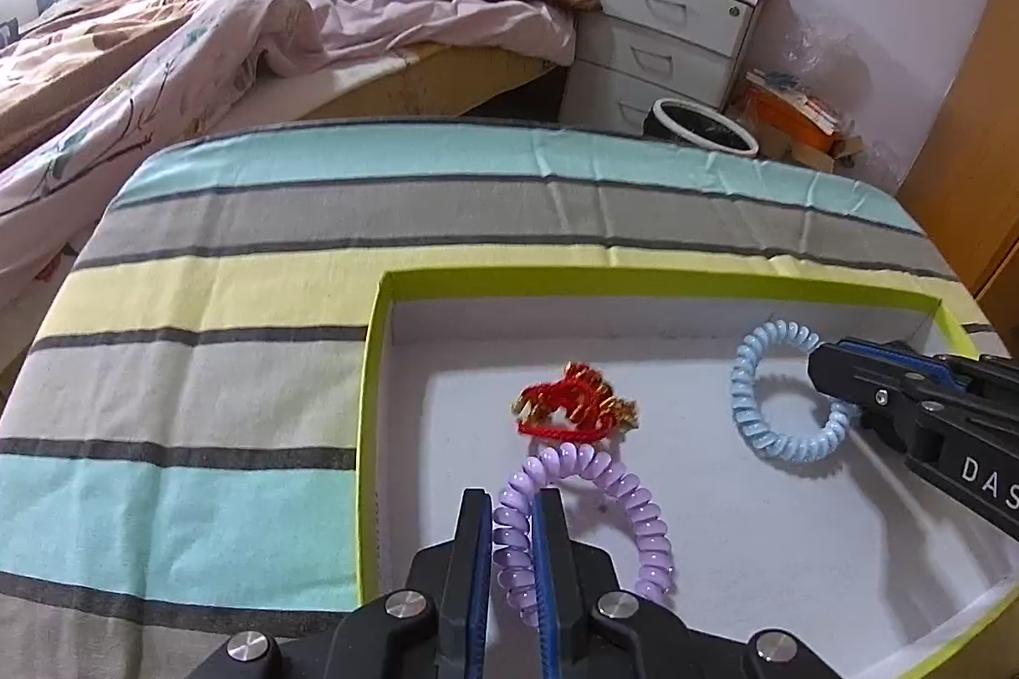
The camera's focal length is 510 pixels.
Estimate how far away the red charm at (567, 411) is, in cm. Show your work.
Physical span ≈ 3.4 cm
Edge pixels: (522, 434), (613, 390)
Span in pixels = √((613 − 522)² + (434 − 390)²) = 101 px
Distance from the camera = focal length × physical span / span in pixels = 510 × 3.4 / 101 = 17.2 cm
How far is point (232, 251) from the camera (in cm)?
19.8
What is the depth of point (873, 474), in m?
0.168
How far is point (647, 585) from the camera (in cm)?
12.8
